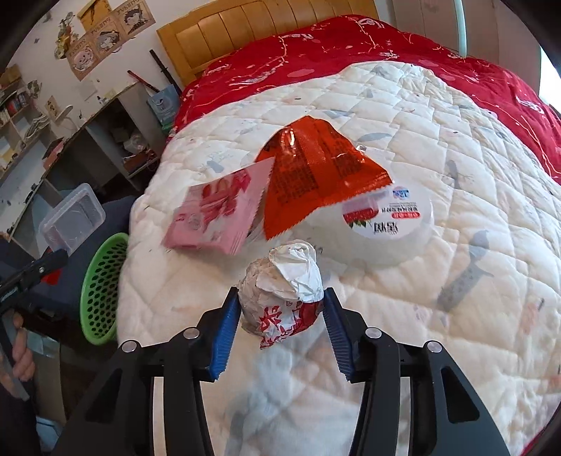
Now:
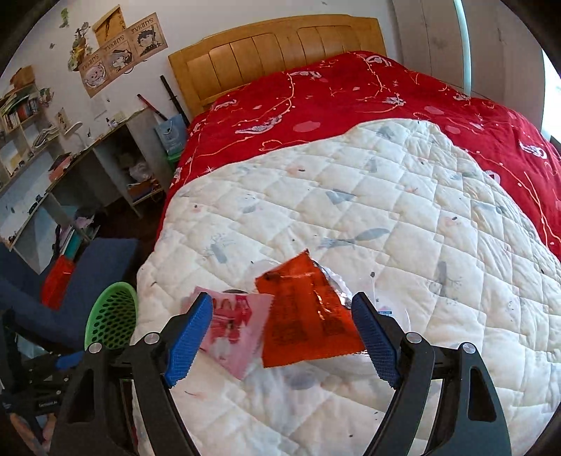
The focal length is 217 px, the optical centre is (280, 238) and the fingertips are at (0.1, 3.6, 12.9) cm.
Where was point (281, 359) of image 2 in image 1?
[286, 220]
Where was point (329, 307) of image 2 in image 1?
[341, 148]
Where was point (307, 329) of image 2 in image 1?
[316, 175]
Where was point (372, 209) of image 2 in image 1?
[371, 121]
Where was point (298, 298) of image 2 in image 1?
[304, 146]
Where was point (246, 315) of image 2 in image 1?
[244, 182]
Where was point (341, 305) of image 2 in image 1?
[355, 148]
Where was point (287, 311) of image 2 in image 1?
[291, 162]
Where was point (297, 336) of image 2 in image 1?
[305, 184]
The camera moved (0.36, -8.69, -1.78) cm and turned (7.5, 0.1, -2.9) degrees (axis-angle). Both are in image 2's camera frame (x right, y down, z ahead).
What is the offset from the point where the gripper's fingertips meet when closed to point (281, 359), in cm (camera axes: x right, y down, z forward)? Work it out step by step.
Match in image 1: (286, 220)
Lens distortion: too large to triangulate
Depth ≈ 14.7 cm
Right of the camera ≈ 0.1 cm
Down from the camera ≈ 9.1 cm
From the fingertips = (right, down, depth) - fingertips = (0.1, 9.1, 14.7) - (0.1, 3.6, 12.9) = (0.0, 5.5, 1.8) cm
If I closed now, would that point be between the fingertips? no
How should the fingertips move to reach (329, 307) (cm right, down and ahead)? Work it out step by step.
Match in image 1: (341, 148)
Lens distortion: too large to triangulate
Depth ≈ 14.7 cm
Right of the camera ≈ 3.6 cm
Down from the camera ≈ 4.9 cm
From the fingertips = (right, down, depth) - fingertips = (3.6, 4.9, 14.7) - (0.1, 3.6, 12.9) = (3.5, 1.3, 1.8) cm
If I closed now, would that point be between the fingertips? maybe
